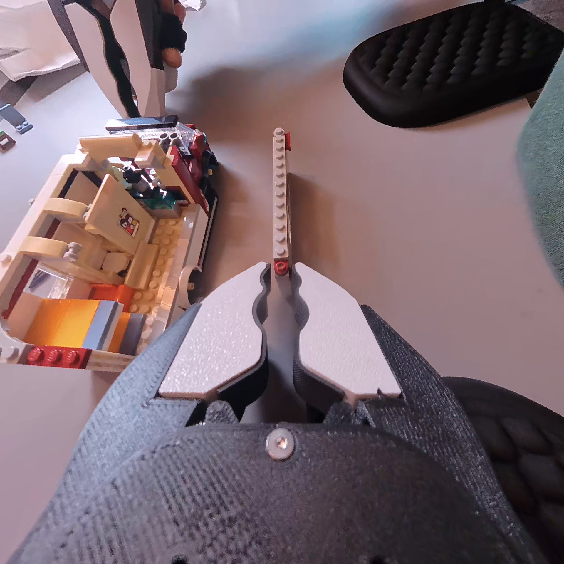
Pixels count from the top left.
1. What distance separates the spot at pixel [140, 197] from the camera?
Approximately 15.5 cm.
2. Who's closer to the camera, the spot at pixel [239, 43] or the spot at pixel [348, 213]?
The spot at pixel [348, 213] is the nearer one.
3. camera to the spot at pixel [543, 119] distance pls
About 16.7 cm from the camera.
